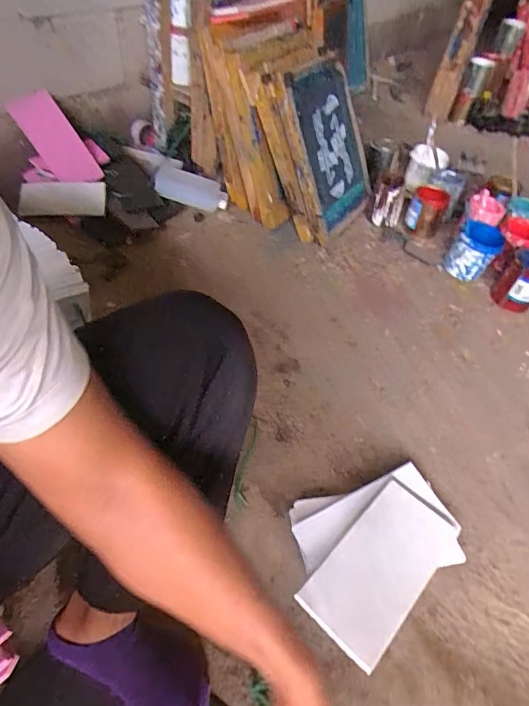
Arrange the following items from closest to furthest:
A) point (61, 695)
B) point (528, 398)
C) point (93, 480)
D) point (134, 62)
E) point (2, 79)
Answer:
point (93, 480)
point (61, 695)
point (528, 398)
point (2, 79)
point (134, 62)

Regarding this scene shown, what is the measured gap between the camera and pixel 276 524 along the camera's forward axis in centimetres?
77.3

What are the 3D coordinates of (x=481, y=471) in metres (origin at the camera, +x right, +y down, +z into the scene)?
(0.420, 0.229, 0.875)

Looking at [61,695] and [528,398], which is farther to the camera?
[528,398]

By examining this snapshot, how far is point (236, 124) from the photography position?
3.939 feet

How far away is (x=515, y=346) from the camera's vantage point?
44.72 inches

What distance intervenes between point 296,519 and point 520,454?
0.50 metres

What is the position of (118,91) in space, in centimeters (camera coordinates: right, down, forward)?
(-43.7, -78.4, 136.0)

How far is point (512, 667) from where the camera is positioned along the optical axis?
2.205 feet

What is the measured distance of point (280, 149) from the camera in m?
1.16

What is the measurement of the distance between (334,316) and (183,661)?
817 mm

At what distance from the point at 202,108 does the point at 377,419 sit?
0.98m

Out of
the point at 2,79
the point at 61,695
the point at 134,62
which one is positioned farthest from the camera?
the point at 134,62

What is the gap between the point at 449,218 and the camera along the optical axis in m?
1.34

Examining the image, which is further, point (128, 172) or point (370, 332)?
point (128, 172)

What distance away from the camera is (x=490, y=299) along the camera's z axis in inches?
48.85

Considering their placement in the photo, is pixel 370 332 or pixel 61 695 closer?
pixel 61 695

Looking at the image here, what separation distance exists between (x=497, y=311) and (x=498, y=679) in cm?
86.5

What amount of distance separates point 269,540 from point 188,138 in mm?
1182

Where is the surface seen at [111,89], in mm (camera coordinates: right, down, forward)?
(-457, -785, 1351)

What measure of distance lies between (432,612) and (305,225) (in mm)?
958

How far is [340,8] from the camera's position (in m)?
1.62

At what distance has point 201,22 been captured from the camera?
113.5 centimetres
